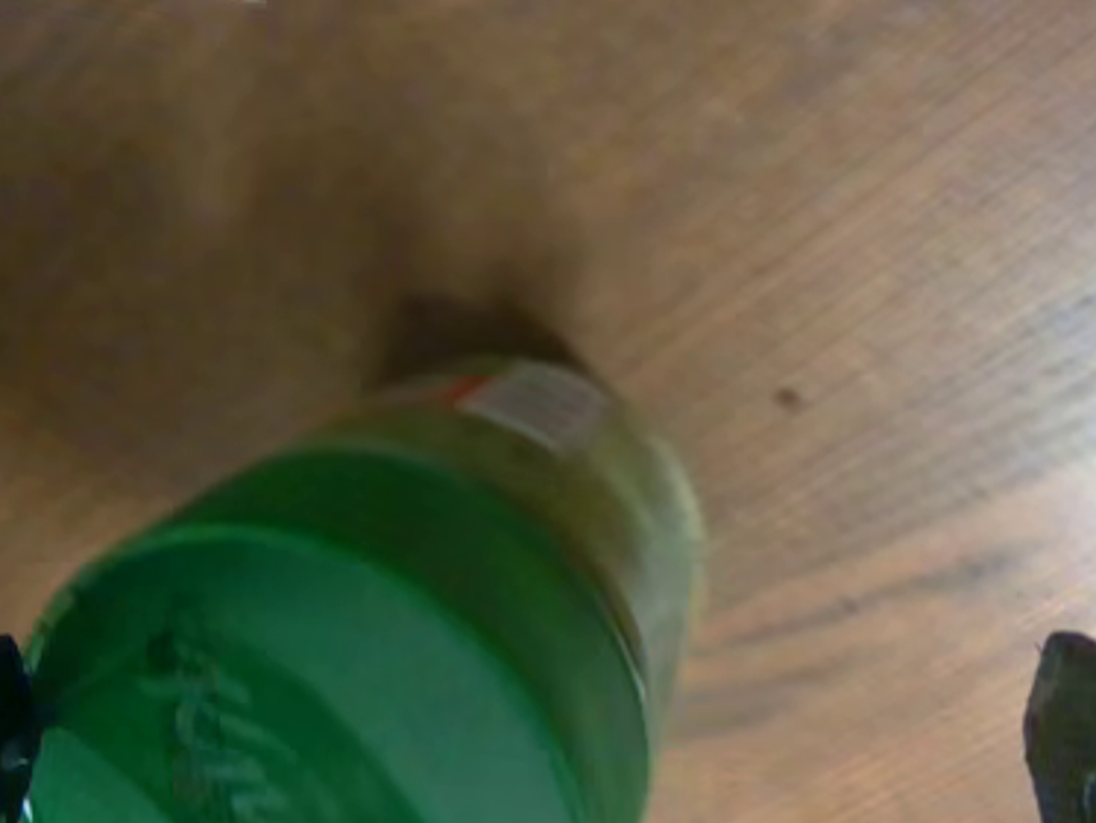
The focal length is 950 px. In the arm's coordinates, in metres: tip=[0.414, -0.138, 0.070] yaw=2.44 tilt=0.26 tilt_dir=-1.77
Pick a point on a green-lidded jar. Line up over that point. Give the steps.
Green-lidded jar: pixel (356, 666)
Spot straight below the gripper: (537, 685)
Gap right in the image ~ -0.015 m
Gap up in the image ~ 0.007 m
Image right, in the arm's axes = (cos(yaw), sin(yaw)) = (cos(2.44), sin(2.44)) = (-0.764, 0.645)
Image up, in the arm's axes = (-sin(yaw), cos(yaw)) = (-0.645, -0.764)
Move = gap right * image right + gap up * image up = -0.015 * (-0.764, 0.645) + 0.007 * (-0.645, -0.764) = (0.007, -0.015) m
New position = tip + move = (0.414, -0.138) + (0.007, -0.015) = (0.421, -0.153) m
Distance to move = sqrt(0.007**2 + (-0.015)**2) = 0.017 m
Lined up already (within 0.02 m)? 0.017 < 0.02, so yes
